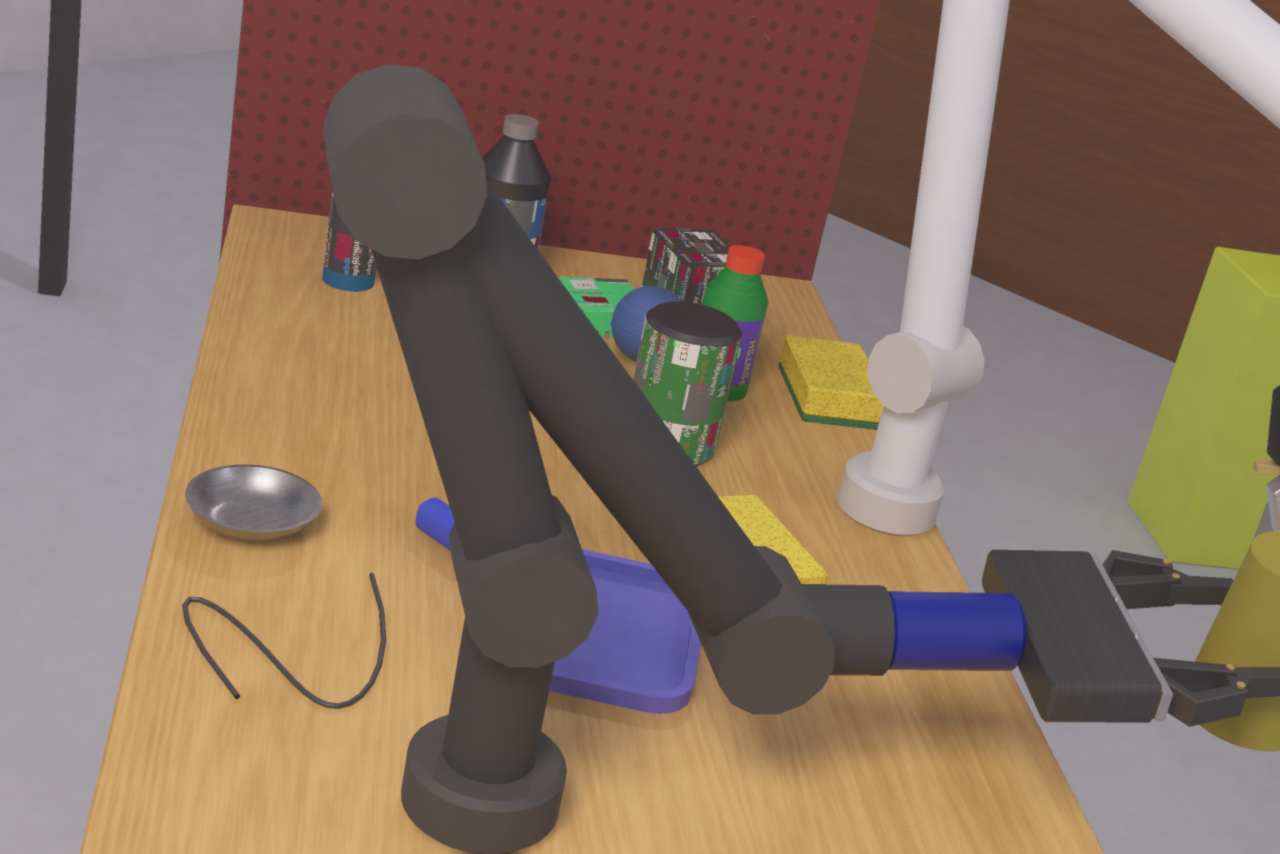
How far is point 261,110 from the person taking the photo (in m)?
1.71

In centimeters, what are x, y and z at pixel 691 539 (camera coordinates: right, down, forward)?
(2.6, 5.8, 93.0)

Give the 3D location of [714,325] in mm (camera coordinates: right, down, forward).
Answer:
(56, -76, 1368)

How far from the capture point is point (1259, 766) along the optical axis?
2.85 metres

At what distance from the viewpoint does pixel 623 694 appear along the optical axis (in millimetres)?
1091

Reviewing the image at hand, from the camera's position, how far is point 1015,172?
453.1 cm

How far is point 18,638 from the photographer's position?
8.359 feet

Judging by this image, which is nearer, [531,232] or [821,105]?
[531,232]

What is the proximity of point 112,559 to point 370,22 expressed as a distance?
1.35 metres

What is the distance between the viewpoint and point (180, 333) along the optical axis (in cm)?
351.1

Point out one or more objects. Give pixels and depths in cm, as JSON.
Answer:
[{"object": "bowl", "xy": [253, 501], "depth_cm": 122.1}, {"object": "can", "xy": [688, 371], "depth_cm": 135.0}]

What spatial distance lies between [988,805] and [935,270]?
39.7 centimetres

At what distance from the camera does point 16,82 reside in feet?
15.20

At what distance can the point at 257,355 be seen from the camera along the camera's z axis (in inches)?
56.28

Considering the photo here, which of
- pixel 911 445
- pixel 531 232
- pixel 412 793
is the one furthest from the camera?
pixel 531 232

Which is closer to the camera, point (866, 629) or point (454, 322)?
point (454, 322)

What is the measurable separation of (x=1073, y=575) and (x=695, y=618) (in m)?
0.24

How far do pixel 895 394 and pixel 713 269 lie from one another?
0.30 meters
